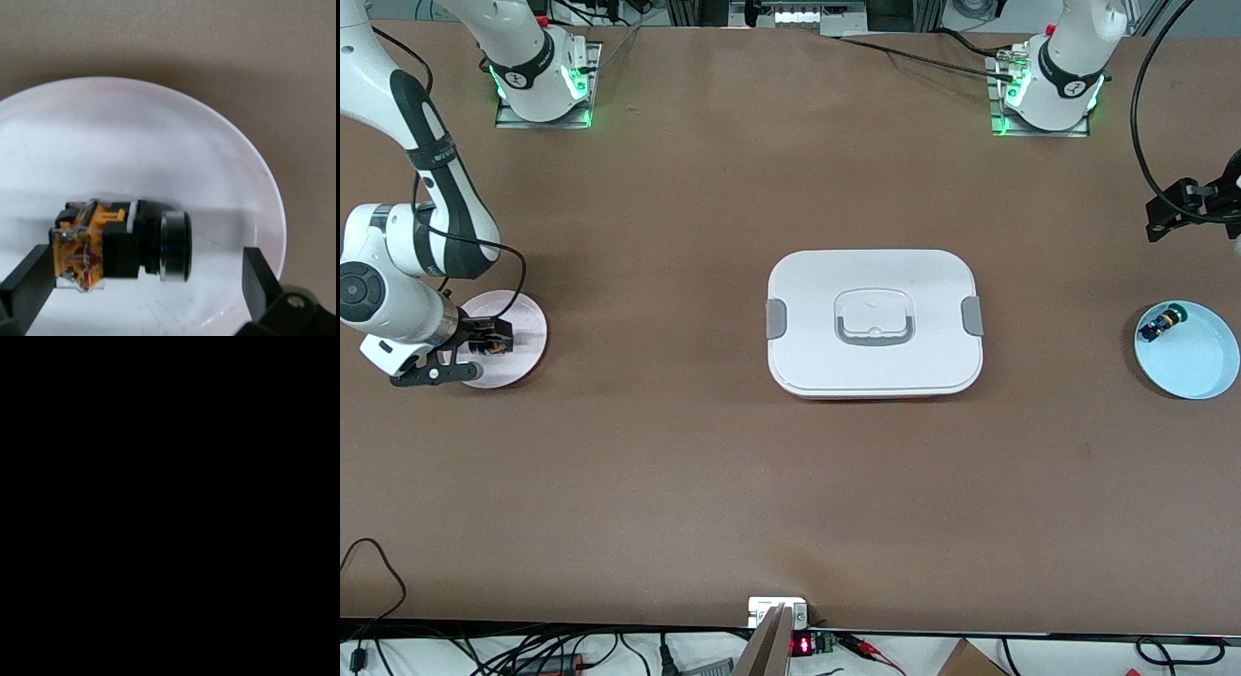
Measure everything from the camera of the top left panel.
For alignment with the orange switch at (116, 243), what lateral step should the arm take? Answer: left: 0.015 m
